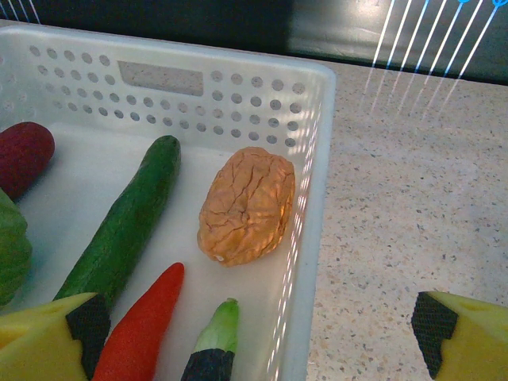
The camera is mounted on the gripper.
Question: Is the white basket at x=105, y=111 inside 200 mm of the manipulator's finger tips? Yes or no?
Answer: no

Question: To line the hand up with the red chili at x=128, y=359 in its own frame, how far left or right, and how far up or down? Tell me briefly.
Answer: Shift 58 mm left and 54 mm down.

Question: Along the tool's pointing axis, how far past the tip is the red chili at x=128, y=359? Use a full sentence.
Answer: The forward offset of the red chili at x=128, y=359 from the gripper's fingertips along the approach axis is 22 mm.

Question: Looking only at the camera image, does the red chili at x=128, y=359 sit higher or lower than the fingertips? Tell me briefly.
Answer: In the camera image, the red chili at x=128, y=359 appears lower than the fingertips.

